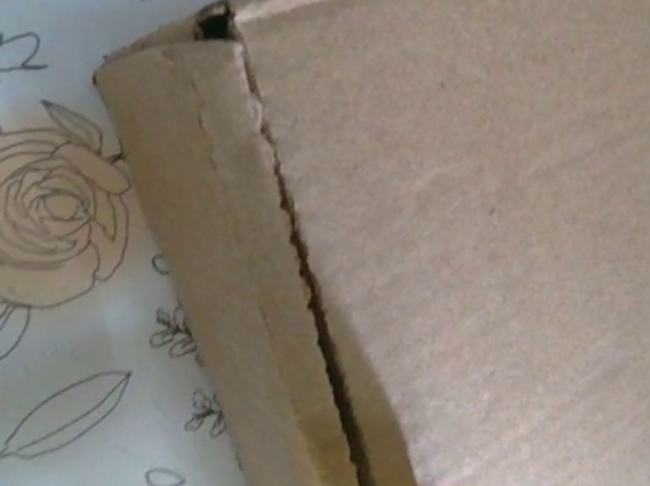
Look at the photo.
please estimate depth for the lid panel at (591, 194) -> It's 0.101 metres away.
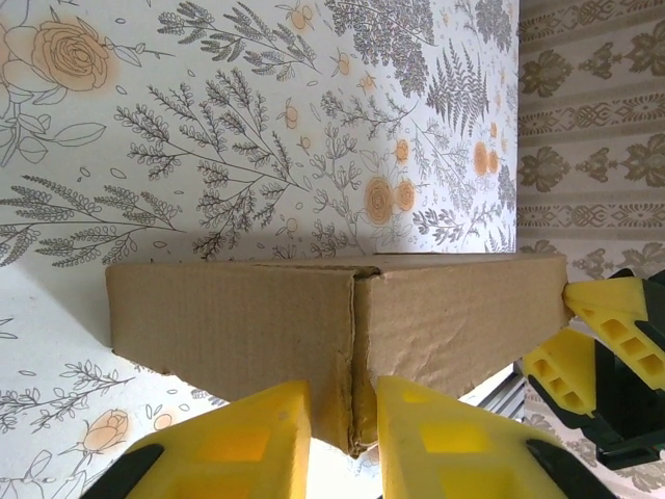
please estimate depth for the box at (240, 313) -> It's 0.116 metres away.
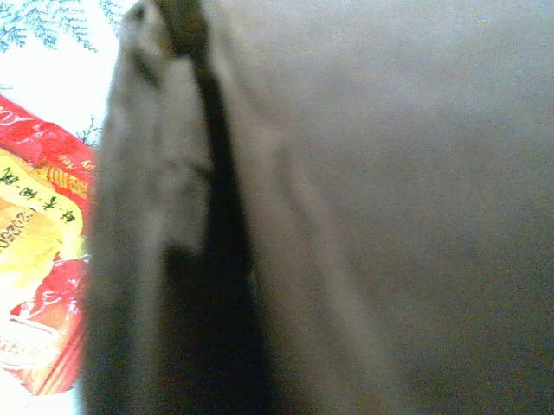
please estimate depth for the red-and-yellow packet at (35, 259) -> It's 0.111 metres away.
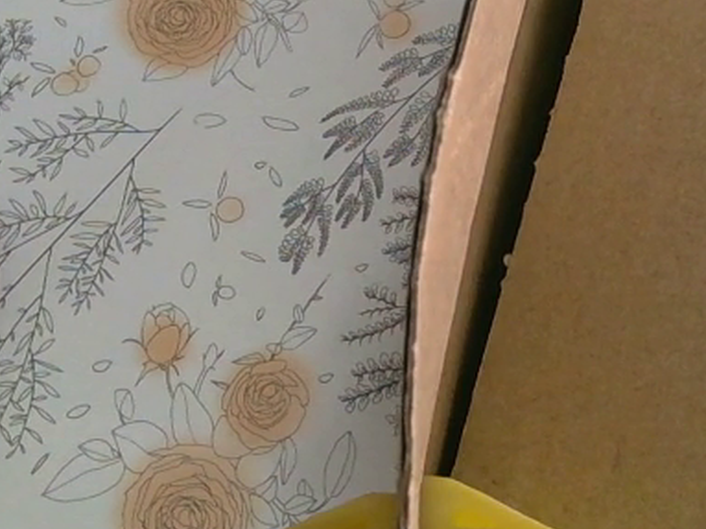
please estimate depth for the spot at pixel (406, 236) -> It's 0.240 metres away.
